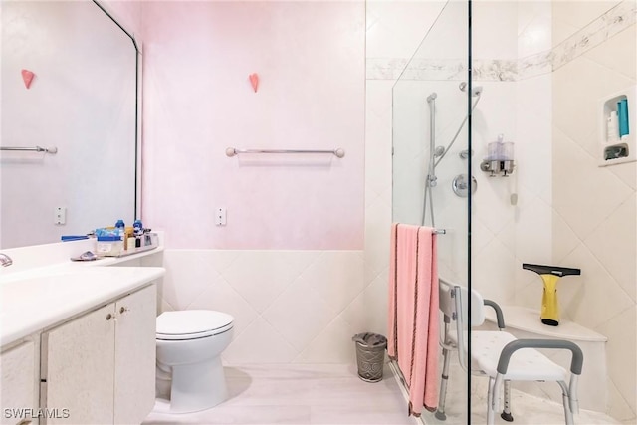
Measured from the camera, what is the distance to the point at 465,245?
95 centimetres

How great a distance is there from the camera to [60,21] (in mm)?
1284

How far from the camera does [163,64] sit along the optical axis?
74.0 inches

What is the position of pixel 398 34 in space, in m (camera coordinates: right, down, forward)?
(0.53, -1.17, 1.90)

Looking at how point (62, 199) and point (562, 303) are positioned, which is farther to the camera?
point (562, 303)

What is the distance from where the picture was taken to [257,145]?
188cm

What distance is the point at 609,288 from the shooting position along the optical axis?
4.88 ft

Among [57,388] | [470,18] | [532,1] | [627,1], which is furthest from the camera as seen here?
[532,1]

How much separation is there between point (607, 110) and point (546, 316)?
115 cm

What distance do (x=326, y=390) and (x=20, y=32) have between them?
2.10 meters

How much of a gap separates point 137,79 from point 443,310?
216 cm

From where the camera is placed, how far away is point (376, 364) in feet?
5.53

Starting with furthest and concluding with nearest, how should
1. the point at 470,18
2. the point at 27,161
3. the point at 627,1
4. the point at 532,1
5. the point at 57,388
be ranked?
the point at 532,1 → the point at 627,1 → the point at 27,161 → the point at 470,18 → the point at 57,388

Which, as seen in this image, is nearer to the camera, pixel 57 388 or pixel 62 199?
pixel 57 388

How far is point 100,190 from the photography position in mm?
1521

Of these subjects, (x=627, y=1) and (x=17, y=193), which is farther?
(x=627, y=1)

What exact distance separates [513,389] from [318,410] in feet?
3.59

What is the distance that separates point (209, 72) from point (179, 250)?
1170 millimetres

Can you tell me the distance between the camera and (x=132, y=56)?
70.6 inches

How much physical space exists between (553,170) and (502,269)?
27.8 inches

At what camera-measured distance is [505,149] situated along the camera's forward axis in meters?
1.85

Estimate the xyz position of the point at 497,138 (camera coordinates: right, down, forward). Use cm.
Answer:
(118, -49, 191)

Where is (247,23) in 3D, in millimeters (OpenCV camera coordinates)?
(-461, -1225, 1880)
